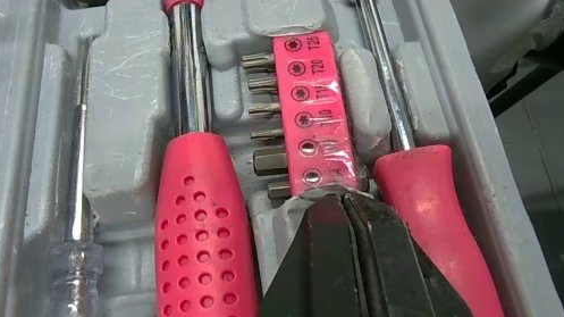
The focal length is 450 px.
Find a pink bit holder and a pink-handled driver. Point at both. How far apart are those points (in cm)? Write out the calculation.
Pink bit holder: at (304, 107), depth ≈ 10.6 cm
Pink-handled driver: at (440, 222), depth ≈ 9.2 cm
Gap across the image ≈ 3.8 cm
Depth gap = 10.6 - 9.2 = 1.4 cm
Distance = √(gap across the image² + depth gap²) = √(3.8² + 1.4²) = 4.0 cm
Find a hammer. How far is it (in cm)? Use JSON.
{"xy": [187, 119], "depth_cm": 11.0}
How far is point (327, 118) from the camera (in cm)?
10.5
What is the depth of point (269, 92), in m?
0.116
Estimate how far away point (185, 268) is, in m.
0.091
